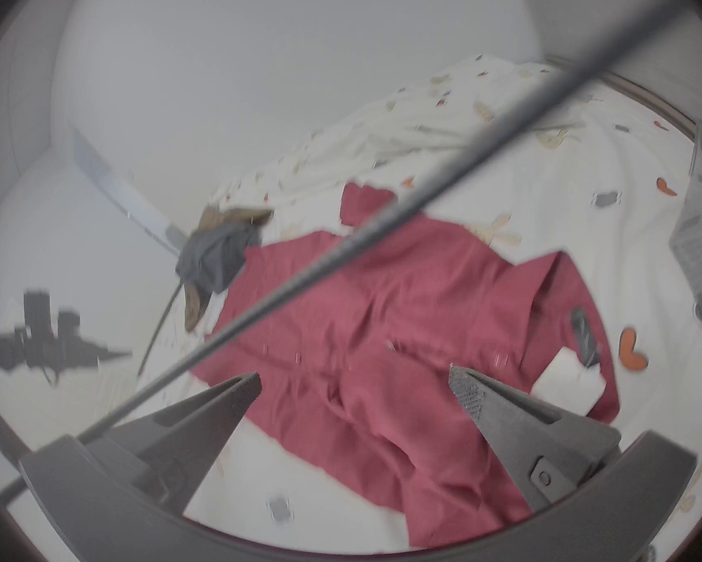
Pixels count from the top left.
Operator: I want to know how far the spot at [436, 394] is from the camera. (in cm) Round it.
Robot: about 17 centimeters
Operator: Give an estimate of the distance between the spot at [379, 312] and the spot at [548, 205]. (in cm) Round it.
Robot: about 26 centimeters
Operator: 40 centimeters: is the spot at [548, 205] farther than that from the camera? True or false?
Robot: false
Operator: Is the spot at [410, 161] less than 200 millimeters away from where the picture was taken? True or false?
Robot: false
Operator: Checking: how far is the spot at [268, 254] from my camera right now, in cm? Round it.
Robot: about 50 centimeters
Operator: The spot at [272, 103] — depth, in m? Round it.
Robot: about 0.80 meters
